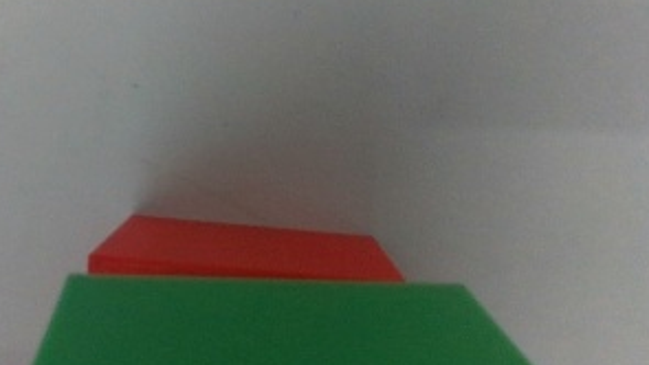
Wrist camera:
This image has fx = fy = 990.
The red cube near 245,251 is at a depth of 7.2 inches.
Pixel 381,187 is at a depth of 8.0 inches.
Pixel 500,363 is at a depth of 5.2 inches.
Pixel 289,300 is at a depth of 5.7 inches.
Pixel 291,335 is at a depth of 5.1 inches.
